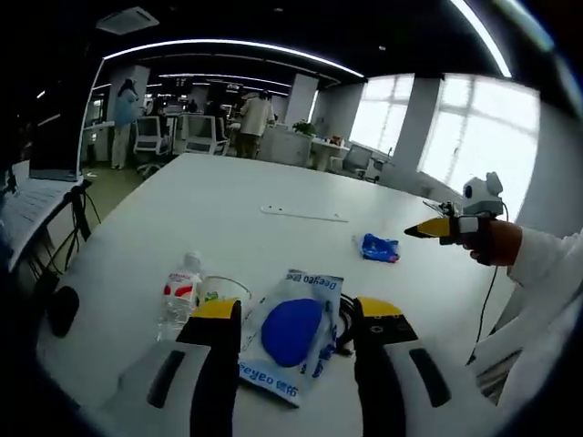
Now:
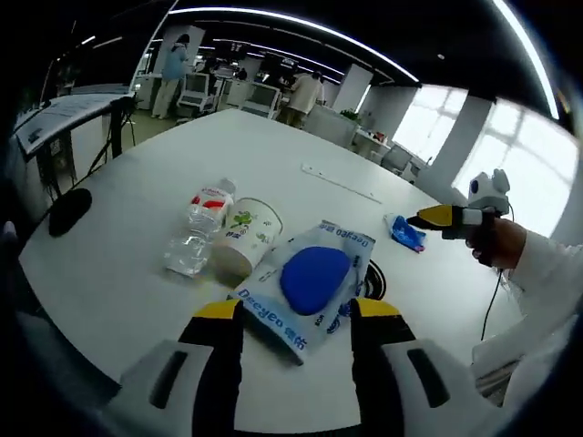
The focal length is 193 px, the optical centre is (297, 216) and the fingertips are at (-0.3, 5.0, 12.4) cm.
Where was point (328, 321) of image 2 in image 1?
[311, 368]
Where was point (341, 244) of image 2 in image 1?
[310, 291]
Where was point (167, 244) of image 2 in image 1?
[156, 327]
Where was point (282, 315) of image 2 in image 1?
[271, 372]
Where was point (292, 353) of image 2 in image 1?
[287, 402]
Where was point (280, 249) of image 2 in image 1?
[254, 313]
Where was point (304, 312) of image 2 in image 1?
[289, 364]
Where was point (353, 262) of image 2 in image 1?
[325, 308]
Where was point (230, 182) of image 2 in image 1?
[194, 257]
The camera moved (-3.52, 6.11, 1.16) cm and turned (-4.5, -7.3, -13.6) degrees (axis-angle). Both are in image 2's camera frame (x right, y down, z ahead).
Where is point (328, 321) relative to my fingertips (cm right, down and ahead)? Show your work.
Match in image 1: (311, 368)
Lens distortion: too large to triangulate
Depth by eye ≈ 18.7 cm
Right of the camera ≈ 3.4 cm
Down from the camera ≈ 11.6 cm
From the fingertips = (right, down, depth) - fingertips = (3.4, 11.6, 18.7) - (-0.3, 5.0, 12.4) = (3.7, 6.6, 6.3) cm
Between the fingers? no
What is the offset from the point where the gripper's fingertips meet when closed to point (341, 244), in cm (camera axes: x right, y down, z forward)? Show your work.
Match in image 1: (310, 291)
Lens distortion: too large to triangulate
Depth by eye ≈ 28.6 cm
Right of the camera ≈ 6.7 cm
Down from the camera ≈ 4.3 cm
From the fingertips = (right, down, depth) - fingertips = (6.7, 4.3, 28.6) - (-0.3, 5.0, 12.4) = (7.0, -0.7, 16.2) cm
Between the fingers? no
